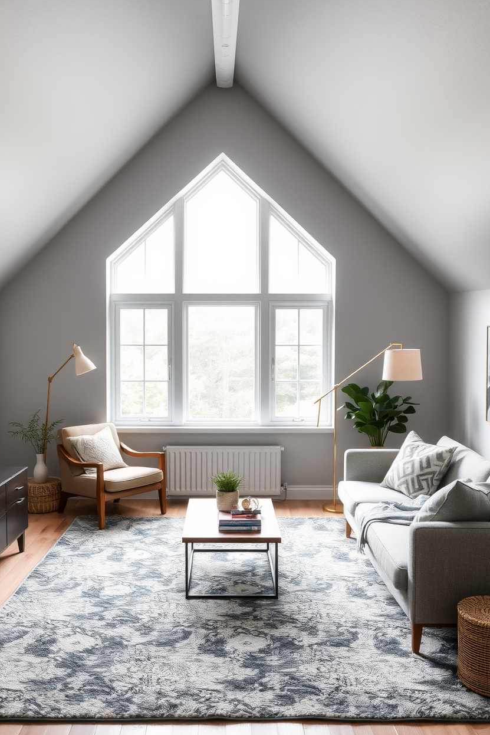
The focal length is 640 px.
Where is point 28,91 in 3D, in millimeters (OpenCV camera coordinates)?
(-1249, -1590, 3646)

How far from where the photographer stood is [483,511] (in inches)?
135

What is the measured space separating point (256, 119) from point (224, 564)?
13.6 feet

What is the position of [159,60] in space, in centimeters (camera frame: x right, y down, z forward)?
(-64, -228, 473)

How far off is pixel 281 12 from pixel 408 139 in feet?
3.86

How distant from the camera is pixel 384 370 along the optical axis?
522 centimetres

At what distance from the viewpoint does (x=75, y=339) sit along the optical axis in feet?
20.5

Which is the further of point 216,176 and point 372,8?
point 216,176

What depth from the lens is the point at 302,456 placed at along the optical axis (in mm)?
6366

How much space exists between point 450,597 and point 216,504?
6.01 feet

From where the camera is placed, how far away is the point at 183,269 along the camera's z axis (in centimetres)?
640

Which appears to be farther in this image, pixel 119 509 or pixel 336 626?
pixel 119 509

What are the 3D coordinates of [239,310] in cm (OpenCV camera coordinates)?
(-6, -58, 647)

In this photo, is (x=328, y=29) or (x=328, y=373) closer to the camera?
(x=328, y=29)

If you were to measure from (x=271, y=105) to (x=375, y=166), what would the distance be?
1437 mm

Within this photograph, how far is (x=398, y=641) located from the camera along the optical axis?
3403 mm

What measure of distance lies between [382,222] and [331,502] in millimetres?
2764

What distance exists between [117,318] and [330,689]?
4.36 m

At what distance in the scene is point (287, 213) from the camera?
20.5ft

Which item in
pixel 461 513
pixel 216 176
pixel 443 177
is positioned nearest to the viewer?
pixel 461 513

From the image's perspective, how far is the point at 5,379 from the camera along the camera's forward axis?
6.22m

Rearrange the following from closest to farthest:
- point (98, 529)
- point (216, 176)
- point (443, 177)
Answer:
point (443, 177), point (98, 529), point (216, 176)

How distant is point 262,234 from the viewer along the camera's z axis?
639 centimetres
